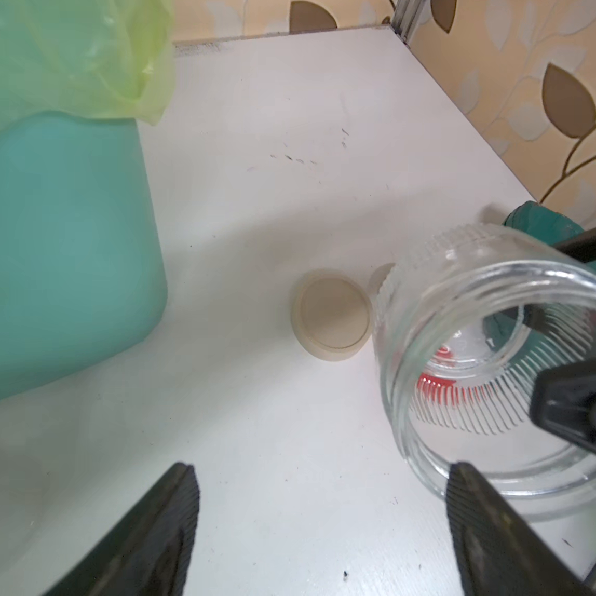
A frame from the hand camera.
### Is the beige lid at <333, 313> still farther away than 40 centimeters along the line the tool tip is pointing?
Nope

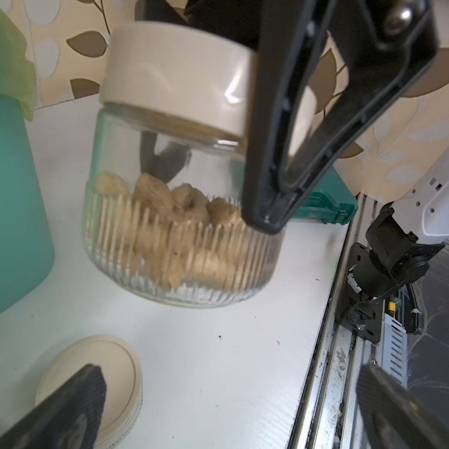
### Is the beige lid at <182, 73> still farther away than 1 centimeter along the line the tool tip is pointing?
Yep

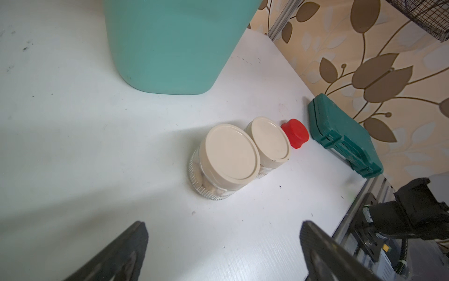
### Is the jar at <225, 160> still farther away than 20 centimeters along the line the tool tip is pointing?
Nope

